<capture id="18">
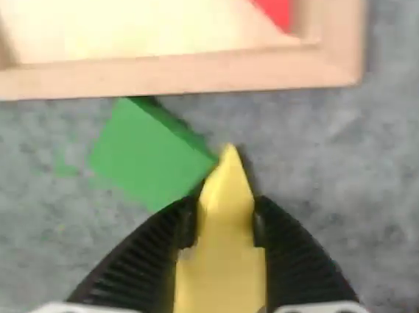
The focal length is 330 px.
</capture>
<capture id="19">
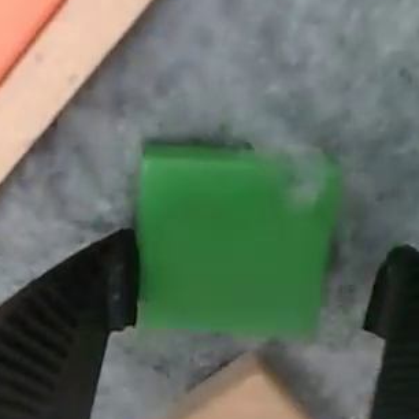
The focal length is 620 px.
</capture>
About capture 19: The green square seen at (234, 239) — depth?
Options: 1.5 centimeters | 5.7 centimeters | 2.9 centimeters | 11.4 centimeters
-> 11.4 centimeters
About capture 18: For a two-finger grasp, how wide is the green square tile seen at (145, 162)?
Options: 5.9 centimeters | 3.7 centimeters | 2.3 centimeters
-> 3.7 centimeters
